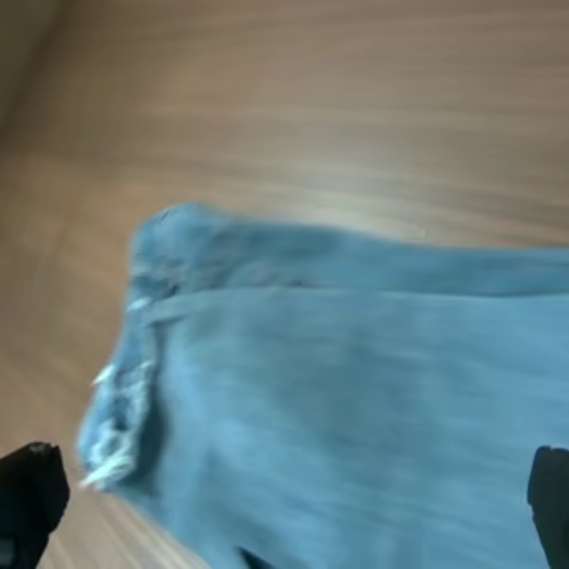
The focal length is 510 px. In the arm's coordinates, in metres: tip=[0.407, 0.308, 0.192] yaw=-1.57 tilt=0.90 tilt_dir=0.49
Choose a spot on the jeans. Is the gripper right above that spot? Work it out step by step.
Jeans: pixel (345, 376)
Going straight down, the gripper lands at: (501, 467)
Gap right in the picture ~ -0.076 m
Gap up in the picture ~ 0.049 m
Picture right, in the arm's axes = (cos(yaw), sin(yaw)) = (cos(-1.57), sin(-1.57)) = (0.001, -1.000)
Picture up, in the arm's axes = (-sin(yaw), cos(yaw)) = (1.000, 0.001)
Move = gap right * picture right + gap up * picture up = -0.076 * (0.001, -1.000) + 0.049 * (1.000, 0.001) = (0.049, 0.076) m
Goal = tip + move = (0.407, 0.308) + (0.049, 0.076) = (0.456, 0.384) m
Length of the move = sqrt(0.049**2 + 0.076**2) = 0.090 m
Lined up (within 0.02 m)? 0.090 >= 0.02, so no
